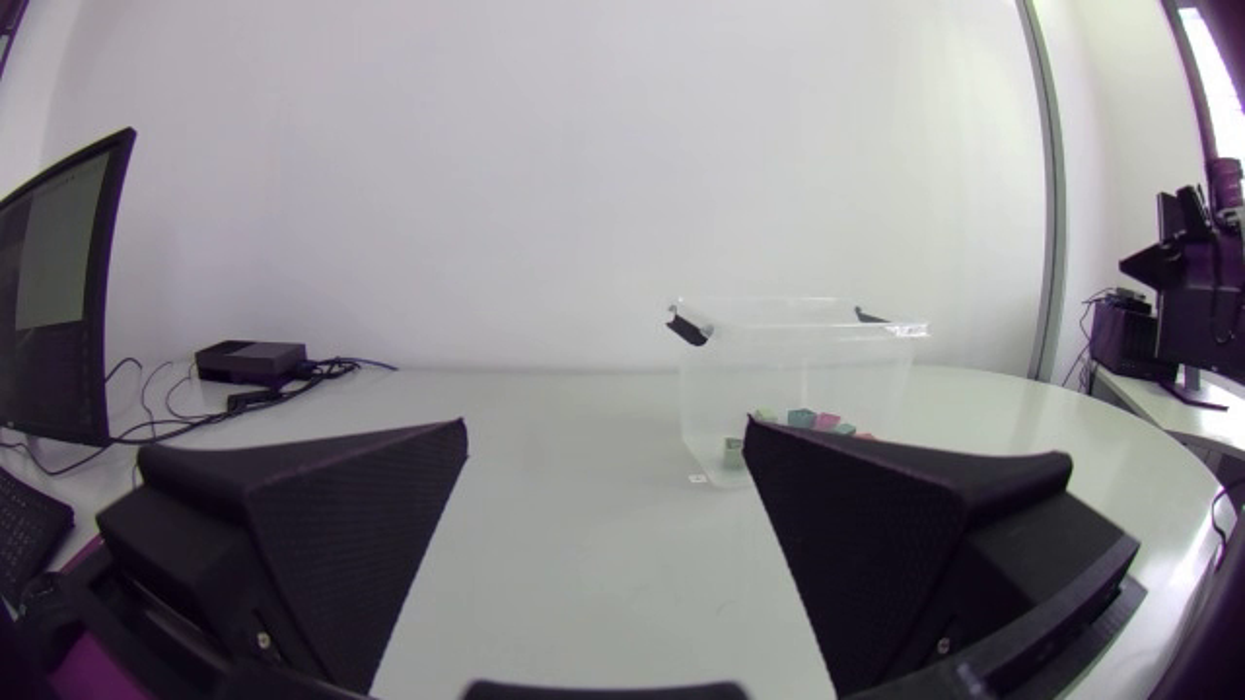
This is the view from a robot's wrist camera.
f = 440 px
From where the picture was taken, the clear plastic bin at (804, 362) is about 38.9 cm away.
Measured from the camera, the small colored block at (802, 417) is 40.5 cm away.
